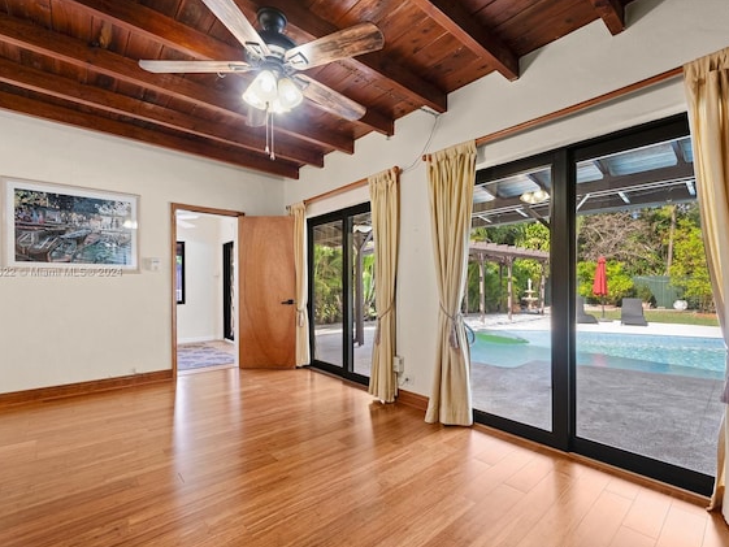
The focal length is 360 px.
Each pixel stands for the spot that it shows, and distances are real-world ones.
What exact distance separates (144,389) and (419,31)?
14.7 feet

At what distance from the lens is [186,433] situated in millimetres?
2880

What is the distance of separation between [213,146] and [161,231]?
1257 millimetres

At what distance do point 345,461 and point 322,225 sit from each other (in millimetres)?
3323

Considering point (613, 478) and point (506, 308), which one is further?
point (506, 308)

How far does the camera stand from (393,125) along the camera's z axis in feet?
12.1

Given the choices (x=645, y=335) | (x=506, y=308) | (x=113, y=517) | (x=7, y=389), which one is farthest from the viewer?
(x=7, y=389)

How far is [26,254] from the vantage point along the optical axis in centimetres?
370

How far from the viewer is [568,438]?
7.93 feet

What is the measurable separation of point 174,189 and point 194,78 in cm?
192

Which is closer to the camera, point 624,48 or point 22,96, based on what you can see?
point 624,48

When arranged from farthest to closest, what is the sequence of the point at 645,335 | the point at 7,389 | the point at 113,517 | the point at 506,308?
the point at 7,389
the point at 506,308
the point at 645,335
the point at 113,517

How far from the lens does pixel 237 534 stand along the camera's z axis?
1.72m

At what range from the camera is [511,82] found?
271cm

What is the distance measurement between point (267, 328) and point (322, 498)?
338 cm

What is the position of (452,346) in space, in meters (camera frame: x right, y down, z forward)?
(0.75, 0.61, 2.98)

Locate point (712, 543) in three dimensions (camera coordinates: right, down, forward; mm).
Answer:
(1599, 1239, 1596)

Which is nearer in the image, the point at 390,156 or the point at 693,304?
the point at 693,304

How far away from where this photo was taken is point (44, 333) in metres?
3.78

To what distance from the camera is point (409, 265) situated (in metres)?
3.51

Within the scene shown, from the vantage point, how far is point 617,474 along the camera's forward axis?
2.15 metres

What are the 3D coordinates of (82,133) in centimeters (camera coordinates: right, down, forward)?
(-311, -155, 400)

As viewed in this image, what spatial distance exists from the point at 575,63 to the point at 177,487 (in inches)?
145
